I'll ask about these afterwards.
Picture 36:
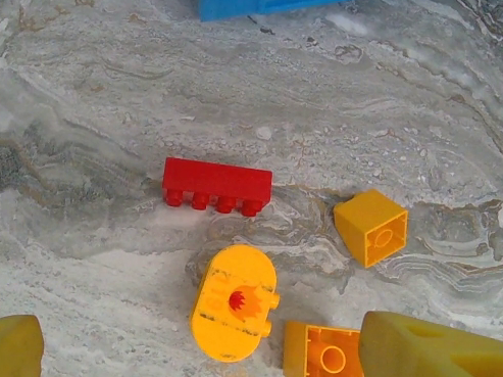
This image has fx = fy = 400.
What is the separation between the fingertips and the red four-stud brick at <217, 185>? 14.6 cm
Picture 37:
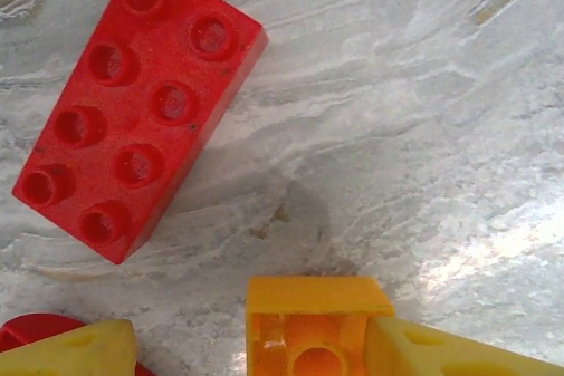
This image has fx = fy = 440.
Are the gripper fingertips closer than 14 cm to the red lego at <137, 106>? yes
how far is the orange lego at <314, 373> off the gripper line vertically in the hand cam down: 0.6 cm
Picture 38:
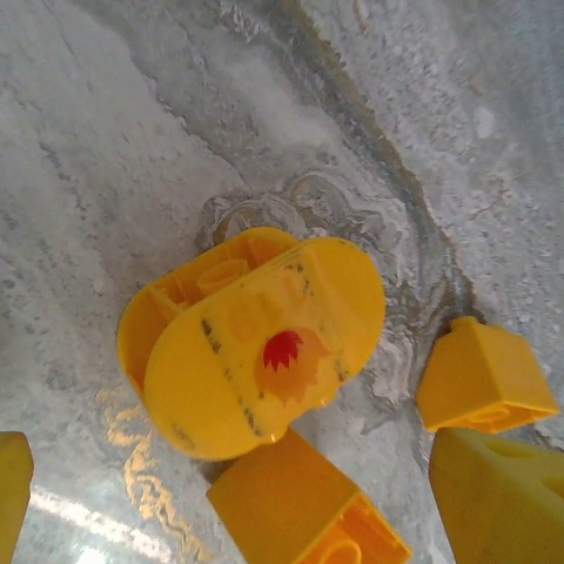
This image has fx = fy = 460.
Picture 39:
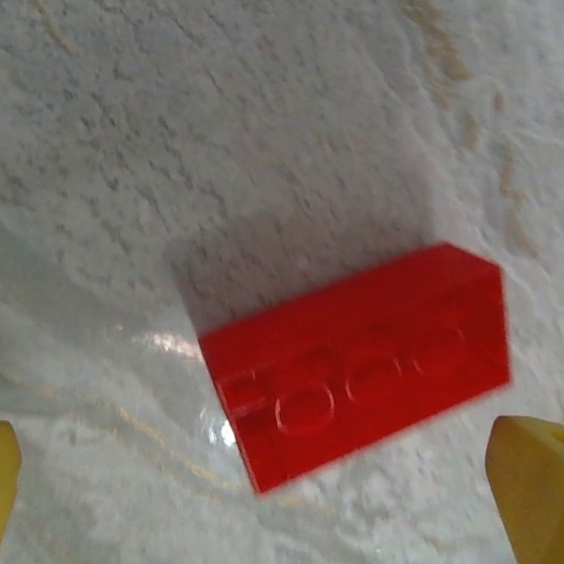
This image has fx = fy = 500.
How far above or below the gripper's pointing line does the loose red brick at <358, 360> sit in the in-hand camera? up: 0.8 cm
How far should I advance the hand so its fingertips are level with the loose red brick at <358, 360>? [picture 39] 1.6 cm
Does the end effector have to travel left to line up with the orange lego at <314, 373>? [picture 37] no
